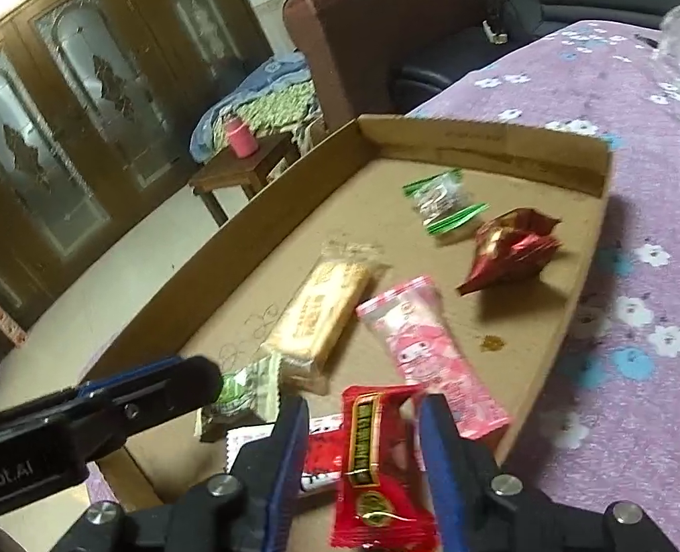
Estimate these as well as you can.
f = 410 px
Q1. Need to know if pixel (39, 164) is further from the camera than pixel (448, 469). Return JSON.
A1. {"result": true}

Q2. Need to know if pixel (210, 110) is further from the camera than pixel (334, 530). Return JSON.
A2. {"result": true}

Q3. Need to know if pixel (151, 103) is further from the camera than pixel (583, 449). Return JSON.
A3. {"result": true}

Q4. Tell me how far into the scene pixel (141, 110) sits, measured from the camera. I need it in m. Return JSON.
A4. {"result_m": 2.58}

